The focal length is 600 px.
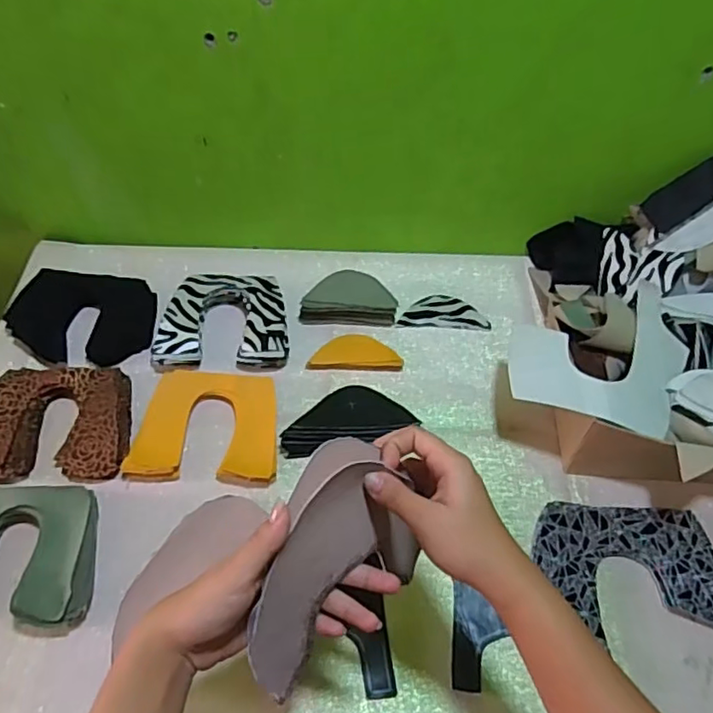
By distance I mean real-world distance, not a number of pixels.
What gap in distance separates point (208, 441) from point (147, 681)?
34.9cm

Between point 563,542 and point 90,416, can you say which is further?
point 90,416

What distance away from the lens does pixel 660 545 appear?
58.9cm

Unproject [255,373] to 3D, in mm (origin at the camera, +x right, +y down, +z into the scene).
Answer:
(-121, 20, 716)

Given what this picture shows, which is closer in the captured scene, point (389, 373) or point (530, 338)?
point (530, 338)

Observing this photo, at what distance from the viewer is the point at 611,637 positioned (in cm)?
55.0

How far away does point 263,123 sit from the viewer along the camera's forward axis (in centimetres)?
69.1

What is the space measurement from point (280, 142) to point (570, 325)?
0.396 m

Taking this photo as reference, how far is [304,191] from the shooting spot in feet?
2.546

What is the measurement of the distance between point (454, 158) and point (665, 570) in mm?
500

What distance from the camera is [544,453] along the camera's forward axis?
662 millimetres

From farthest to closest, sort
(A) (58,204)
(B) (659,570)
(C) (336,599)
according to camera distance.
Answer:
(A) (58,204)
(B) (659,570)
(C) (336,599)

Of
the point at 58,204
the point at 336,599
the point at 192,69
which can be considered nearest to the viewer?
the point at 336,599

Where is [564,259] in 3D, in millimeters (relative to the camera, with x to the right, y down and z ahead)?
(266, -124, 765)

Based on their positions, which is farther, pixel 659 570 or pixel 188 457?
pixel 188 457

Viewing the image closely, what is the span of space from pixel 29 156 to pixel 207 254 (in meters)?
0.247

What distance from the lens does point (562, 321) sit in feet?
2.067

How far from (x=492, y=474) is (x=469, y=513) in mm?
285

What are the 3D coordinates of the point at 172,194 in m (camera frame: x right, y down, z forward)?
(-0.243, -0.215, 0.789)

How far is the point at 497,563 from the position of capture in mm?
360

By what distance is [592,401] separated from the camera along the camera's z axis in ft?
1.863

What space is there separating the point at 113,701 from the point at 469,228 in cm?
67.7

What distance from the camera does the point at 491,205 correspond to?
78.6cm
